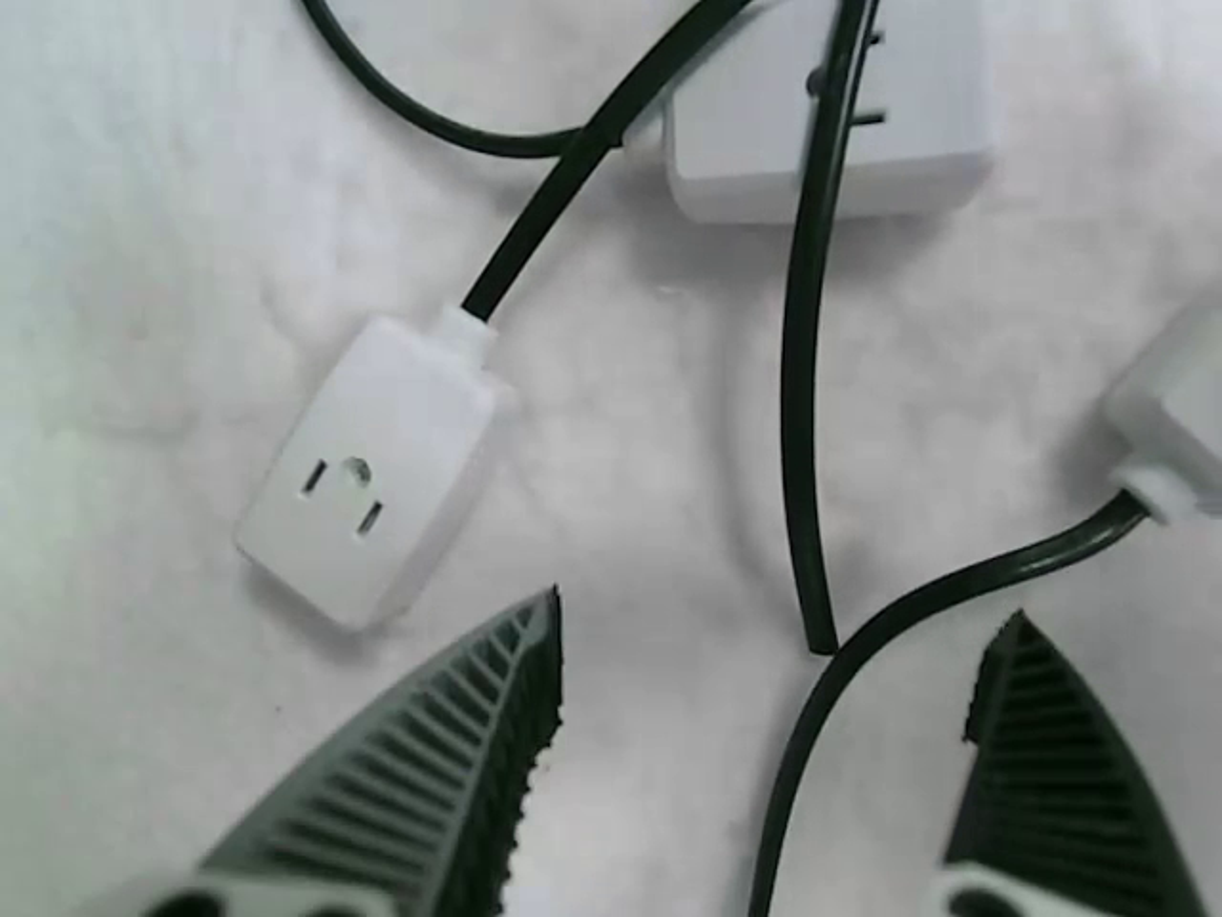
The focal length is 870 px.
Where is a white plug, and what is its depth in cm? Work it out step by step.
Pixel: (371, 488)
Endpoints: (302, 597), (475, 320)
Span in the image = √((475 - 302)² + (597 - 320)²) = 327 px
Actual span ≈ 4.9 cm
Distance = focal length × actual span / span in the image = 870 × 4.9 / 327 = 13.0 cm
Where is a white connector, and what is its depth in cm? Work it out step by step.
Pixel: (1165, 405)
Endpoints: (1163, 333), (1163, 522)
Span in the image = 522 - 333 = 189 px
Actual span ≈ 2.7 cm
Distance = focal length × actual span / span in the image = 870 × 2.7 / 189 = 12.4 cm
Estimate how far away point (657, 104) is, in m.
0.120
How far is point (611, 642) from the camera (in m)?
0.141
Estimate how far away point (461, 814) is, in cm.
8.7
